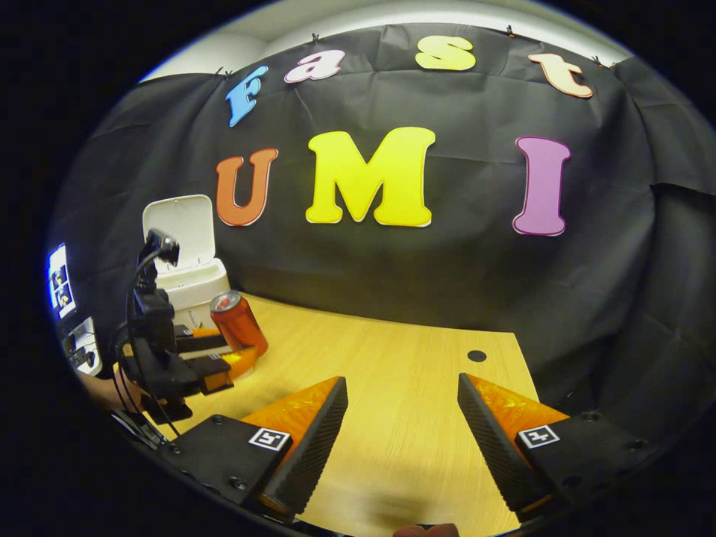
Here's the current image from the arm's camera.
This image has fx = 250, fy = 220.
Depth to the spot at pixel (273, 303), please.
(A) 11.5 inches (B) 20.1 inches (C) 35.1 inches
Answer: C
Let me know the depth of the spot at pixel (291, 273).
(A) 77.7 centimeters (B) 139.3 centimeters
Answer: A
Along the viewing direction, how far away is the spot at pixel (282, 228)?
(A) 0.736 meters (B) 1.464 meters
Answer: A
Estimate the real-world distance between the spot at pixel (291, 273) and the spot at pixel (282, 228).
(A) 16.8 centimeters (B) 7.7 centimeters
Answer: A
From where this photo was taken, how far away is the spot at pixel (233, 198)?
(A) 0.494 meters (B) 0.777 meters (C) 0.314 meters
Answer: B
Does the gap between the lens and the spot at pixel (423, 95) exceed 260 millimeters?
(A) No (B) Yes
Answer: B
